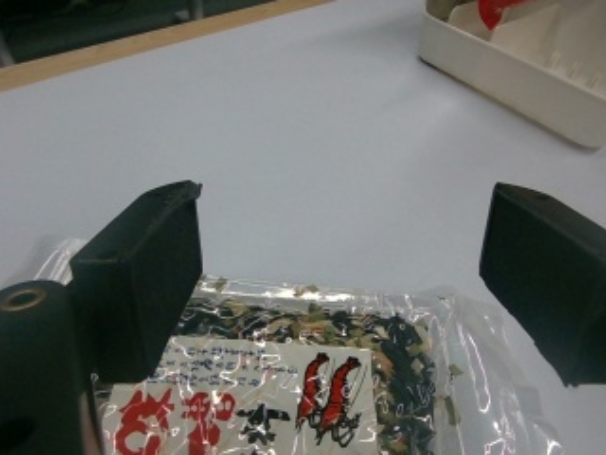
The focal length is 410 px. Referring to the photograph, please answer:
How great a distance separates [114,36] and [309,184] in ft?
5.933

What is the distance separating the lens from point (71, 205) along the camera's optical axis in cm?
26.8

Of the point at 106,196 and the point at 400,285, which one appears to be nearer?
the point at 400,285

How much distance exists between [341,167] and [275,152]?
53mm

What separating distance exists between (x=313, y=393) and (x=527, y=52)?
1.455 ft

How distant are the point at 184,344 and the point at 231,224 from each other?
0.091m

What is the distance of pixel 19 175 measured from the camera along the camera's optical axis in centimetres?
28.2

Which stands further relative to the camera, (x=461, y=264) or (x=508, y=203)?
(x=461, y=264)

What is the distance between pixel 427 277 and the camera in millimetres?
255

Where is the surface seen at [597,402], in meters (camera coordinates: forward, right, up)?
(0.212, 0.157, -0.093)

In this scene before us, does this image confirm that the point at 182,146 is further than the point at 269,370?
Yes

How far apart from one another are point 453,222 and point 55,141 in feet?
0.979

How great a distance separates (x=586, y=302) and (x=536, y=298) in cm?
1.3

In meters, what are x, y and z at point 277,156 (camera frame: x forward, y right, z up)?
(0.320, -0.020, 0.055)

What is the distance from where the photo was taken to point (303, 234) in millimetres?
269

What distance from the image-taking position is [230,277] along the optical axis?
0.765 feet

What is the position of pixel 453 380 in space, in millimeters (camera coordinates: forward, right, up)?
(201, 75, -76)

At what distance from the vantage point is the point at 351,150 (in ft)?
1.094

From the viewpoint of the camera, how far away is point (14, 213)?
0.260 metres

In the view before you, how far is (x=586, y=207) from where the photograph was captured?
31.4cm

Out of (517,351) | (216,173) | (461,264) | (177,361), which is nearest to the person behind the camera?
(177,361)

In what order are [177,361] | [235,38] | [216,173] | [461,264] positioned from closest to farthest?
[177,361] < [461,264] < [216,173] < [235,38]

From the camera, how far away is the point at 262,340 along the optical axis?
206 millimetres
